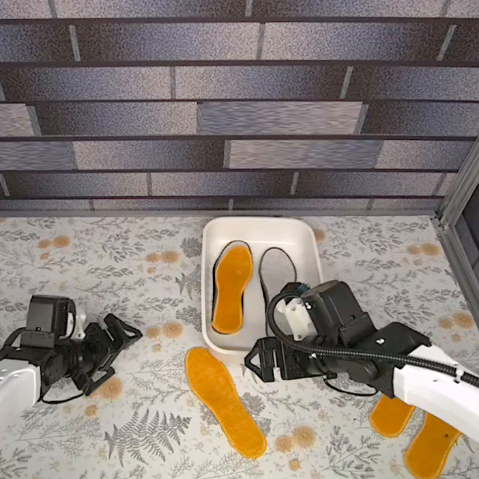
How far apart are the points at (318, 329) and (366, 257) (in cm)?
53.8
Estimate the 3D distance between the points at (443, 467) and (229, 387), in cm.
38.7
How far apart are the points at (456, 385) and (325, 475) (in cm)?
40.2
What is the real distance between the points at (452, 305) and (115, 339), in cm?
73.7
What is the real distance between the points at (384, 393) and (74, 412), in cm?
56.4
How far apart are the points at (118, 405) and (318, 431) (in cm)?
36.9
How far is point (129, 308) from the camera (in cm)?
106.4
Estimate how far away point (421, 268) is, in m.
1.14
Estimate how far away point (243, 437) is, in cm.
88.0
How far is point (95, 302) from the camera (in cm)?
107.0
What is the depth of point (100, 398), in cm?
93.1
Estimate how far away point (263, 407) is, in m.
0.92
